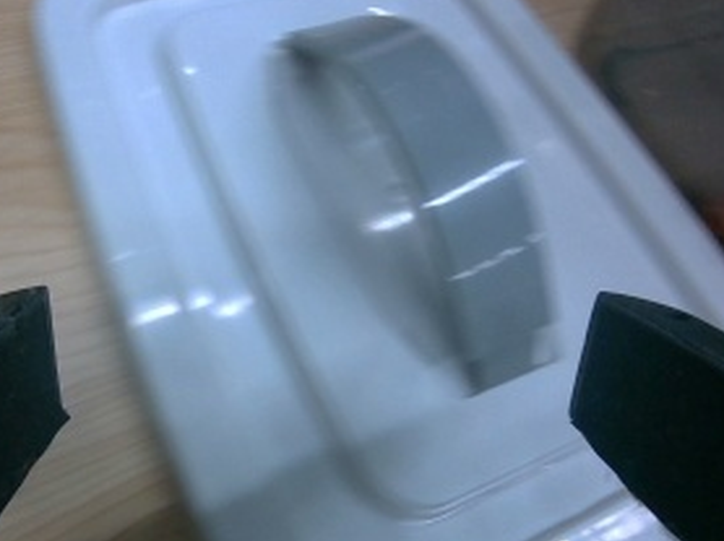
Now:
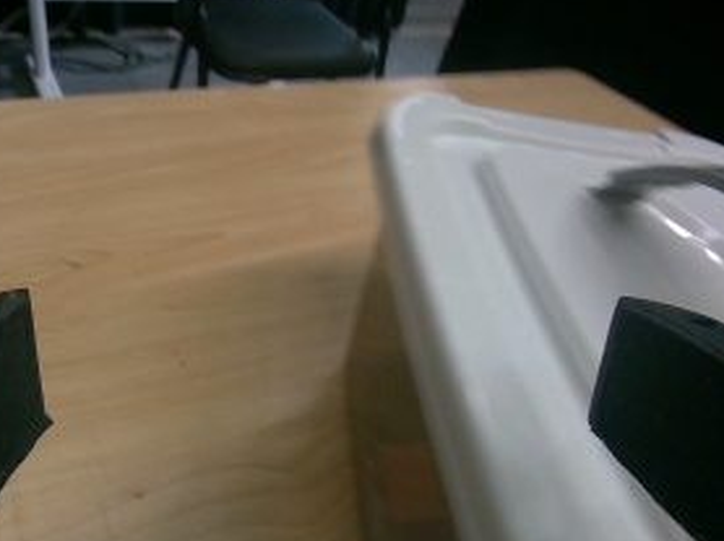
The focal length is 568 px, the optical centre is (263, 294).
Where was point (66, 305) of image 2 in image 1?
out of view
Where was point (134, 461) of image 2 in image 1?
out of view
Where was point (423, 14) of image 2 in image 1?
out of view
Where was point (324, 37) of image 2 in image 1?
out of view
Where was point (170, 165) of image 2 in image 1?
out of view
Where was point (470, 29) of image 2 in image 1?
out of view
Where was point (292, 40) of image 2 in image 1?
out of view
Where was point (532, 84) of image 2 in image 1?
out of view
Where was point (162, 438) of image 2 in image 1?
out of view
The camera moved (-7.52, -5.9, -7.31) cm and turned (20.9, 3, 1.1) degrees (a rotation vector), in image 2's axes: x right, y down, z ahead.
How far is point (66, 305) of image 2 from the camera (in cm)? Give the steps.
Same point in image 1: out of view, so can't triangulate
Depth by eye ≈ 29.4 cm
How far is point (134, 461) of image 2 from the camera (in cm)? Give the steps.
Same point in image 1: out of view, so can't triangulate
Depth by eye ≈ 23.8 cm
